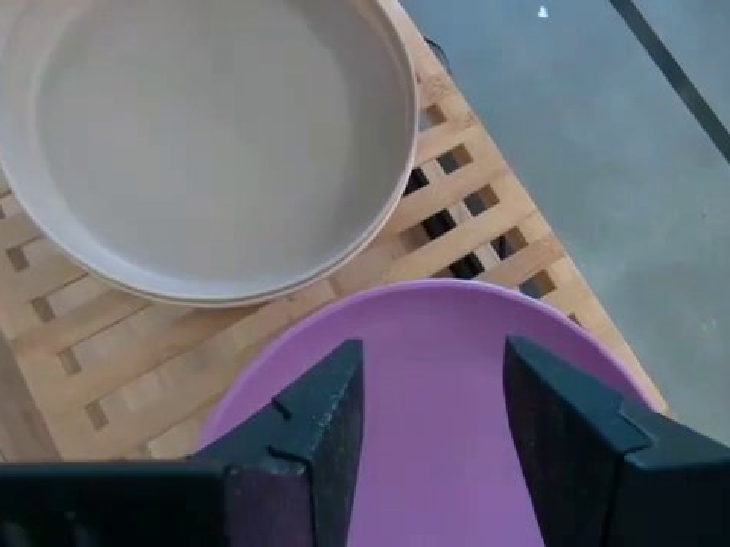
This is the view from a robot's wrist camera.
Prompt: Is the separation between the pale plate @ 203,120 and the tool tip below 100 millimeters?
Response: no

Prompt: Checking alignment with the purple plate @ 443,496: does the arm go left or right?
Response: right

Prompt: Along the approach direction, how far must the gripper still advance to reach the purple plate @ 443,496?
Response: ~55 millimeters

Prompt: From what the wrist cam shows, up or down to be dead-on the purple plate @ 443,496?
Response: down

